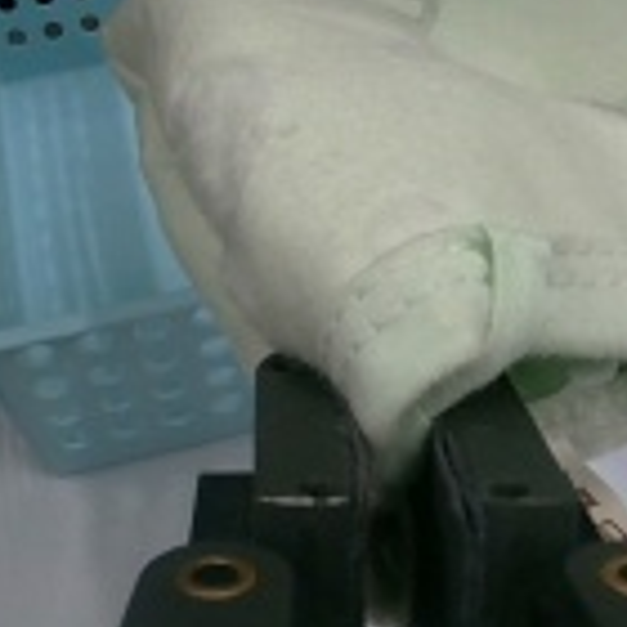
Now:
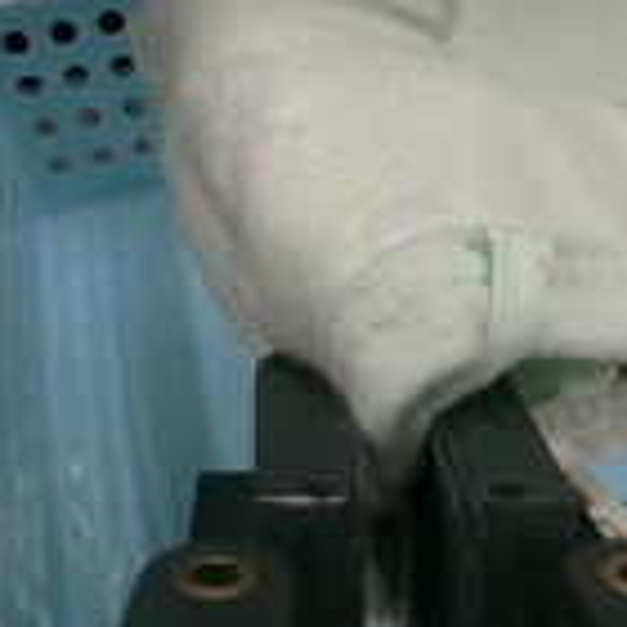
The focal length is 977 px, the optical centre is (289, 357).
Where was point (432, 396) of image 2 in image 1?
moved
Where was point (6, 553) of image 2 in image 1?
out of view
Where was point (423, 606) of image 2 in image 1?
on the gripper
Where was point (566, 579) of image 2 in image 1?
on the gripper
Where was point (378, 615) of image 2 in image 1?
on the gripper
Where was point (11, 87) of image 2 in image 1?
out of view
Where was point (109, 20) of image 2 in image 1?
out of view
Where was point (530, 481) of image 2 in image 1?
on the gripper
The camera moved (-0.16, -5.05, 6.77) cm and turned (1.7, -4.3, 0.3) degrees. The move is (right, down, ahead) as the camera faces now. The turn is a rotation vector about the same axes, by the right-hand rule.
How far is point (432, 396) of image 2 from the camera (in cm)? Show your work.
In image 1: it moved, so can't triangulate
Estimated depth: about 9.2 cm
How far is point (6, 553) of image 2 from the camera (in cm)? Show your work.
In image 1: out of view, so can't triangulate
Estimated depth: about 22.6 cm
